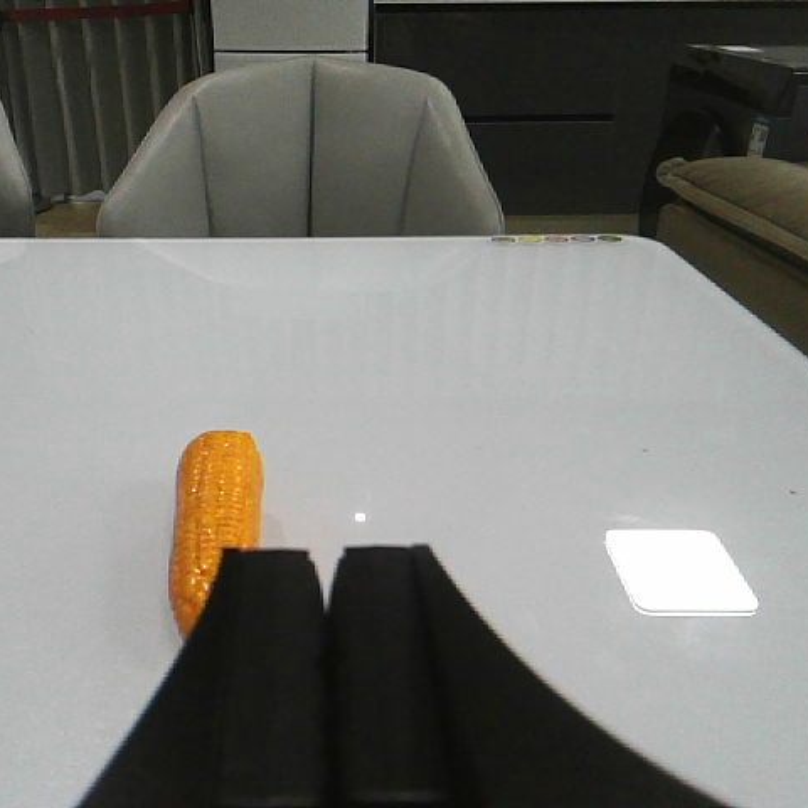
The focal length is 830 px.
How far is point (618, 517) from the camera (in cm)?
43.6
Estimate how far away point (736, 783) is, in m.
0.293
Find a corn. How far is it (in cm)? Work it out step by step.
Pixel: (214, 519)
Edges: (173, 531), (259, 537)
Span in the image = √((259 - 173)² + (537 - 531)²) = 86 px
True span ≈ 3.8 cm
Depth = focal length × true span / span in the image = 830 × 3.8 / 86 = 36.7 cm
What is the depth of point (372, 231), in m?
1.027
